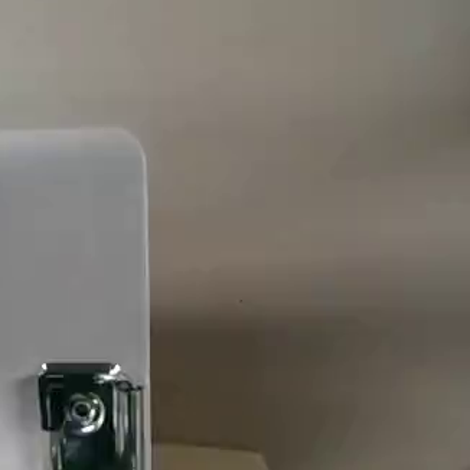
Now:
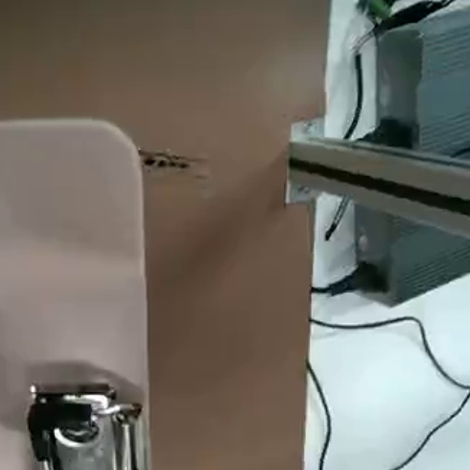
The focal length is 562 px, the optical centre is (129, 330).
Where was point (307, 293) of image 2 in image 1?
out of view
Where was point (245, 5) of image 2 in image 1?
[443, 361]
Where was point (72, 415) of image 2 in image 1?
moved
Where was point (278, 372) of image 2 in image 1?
out of view
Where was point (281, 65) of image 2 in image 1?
out of view
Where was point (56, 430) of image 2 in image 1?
moved
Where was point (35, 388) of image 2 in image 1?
moved
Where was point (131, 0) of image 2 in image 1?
[351, 363]
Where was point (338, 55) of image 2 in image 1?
out of view
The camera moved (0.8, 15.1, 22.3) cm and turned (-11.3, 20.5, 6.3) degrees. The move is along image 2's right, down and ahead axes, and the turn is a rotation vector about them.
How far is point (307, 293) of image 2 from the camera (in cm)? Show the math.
Same point in image 1: out of view, so can't triangulate
Estimated depth ≈ 61.1 cm
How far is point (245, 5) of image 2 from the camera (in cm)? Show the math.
Same point in image 1: (443, 361)
Lens distortion: too large to triangulate
Estimated depth ≈ 46.3 cm
